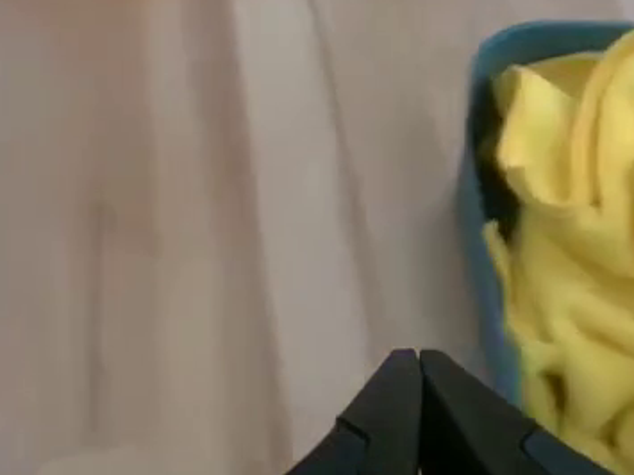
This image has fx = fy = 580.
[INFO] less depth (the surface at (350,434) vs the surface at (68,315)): the surface at (350,434)
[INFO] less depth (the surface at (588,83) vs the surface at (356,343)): the surface at (588,83)
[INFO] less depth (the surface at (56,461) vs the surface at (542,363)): the surface at (542,363)
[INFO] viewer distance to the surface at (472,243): 22 cm
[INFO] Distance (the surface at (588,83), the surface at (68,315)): 22 cm
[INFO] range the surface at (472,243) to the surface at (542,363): 6 cm
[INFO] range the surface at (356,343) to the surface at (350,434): 17 cm
